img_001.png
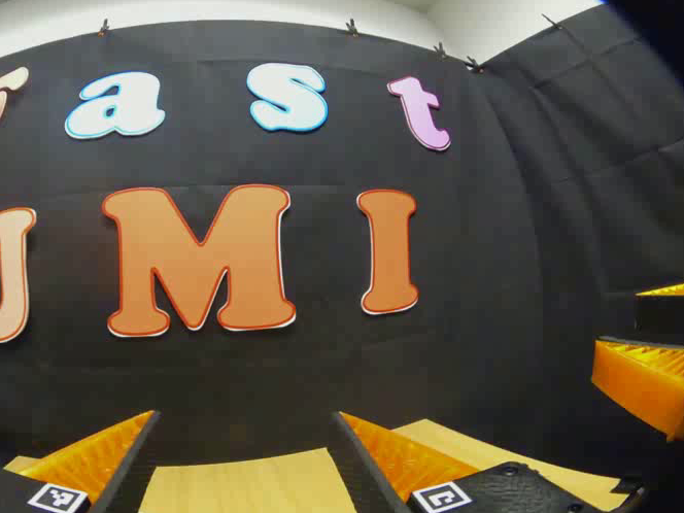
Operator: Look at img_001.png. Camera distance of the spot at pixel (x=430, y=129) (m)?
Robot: Looks like 0.93 m.
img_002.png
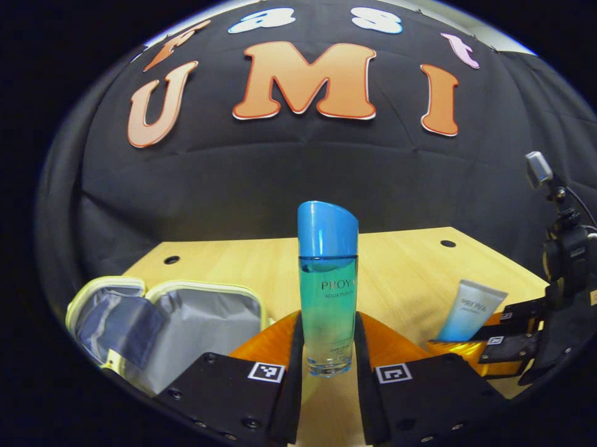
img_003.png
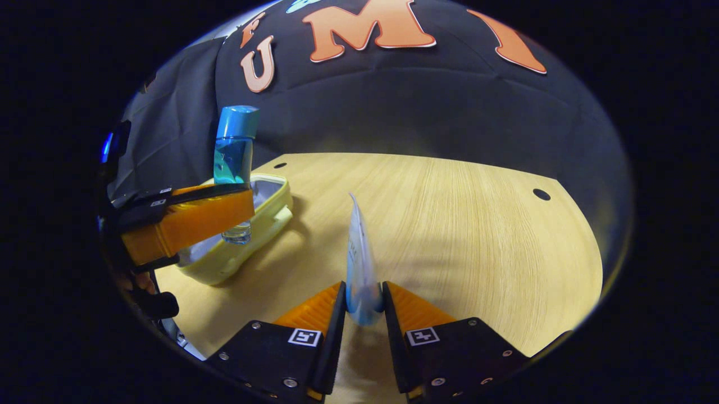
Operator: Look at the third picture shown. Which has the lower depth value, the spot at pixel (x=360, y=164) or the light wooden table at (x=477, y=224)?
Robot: The light wooden table at (x=477, y=224) is nearer the lens.
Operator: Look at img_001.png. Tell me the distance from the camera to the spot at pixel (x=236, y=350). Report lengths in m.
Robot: That's 0.66 m.
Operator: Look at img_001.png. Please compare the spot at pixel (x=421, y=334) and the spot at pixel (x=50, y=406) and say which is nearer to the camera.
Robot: Looks like the spot at pixel (x=50, y=406).
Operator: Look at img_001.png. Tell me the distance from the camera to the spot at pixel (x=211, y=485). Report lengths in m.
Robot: Its depth is about 0.57 m.
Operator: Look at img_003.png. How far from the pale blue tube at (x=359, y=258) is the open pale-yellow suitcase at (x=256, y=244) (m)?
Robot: ~0.22 m
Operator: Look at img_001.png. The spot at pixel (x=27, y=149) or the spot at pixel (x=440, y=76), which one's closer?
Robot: The spot at pixel (x=27, y=149) is nearer.
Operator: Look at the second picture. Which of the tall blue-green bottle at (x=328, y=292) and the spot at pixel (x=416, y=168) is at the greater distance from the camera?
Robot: That would be the spot at pixel (x=416, y=168).
